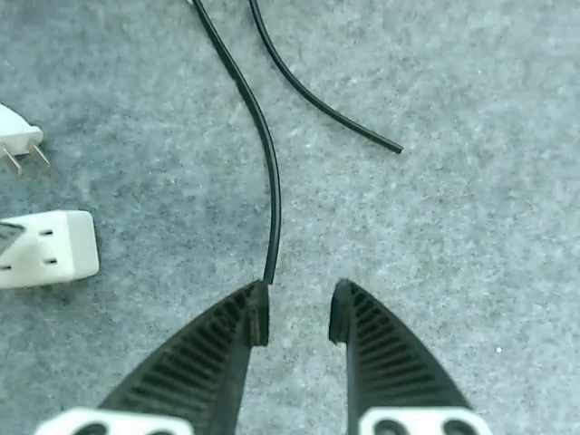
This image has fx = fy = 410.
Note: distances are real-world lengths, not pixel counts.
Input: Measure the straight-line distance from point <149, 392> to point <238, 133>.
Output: Close to 12.3 cm.
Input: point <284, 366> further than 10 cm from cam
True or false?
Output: True.
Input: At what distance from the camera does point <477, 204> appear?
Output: 17.5 cm, roughly.
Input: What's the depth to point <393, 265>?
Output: About 17.8 cm from the camera.
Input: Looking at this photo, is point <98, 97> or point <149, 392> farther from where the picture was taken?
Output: The farther one is point <98, 97>.
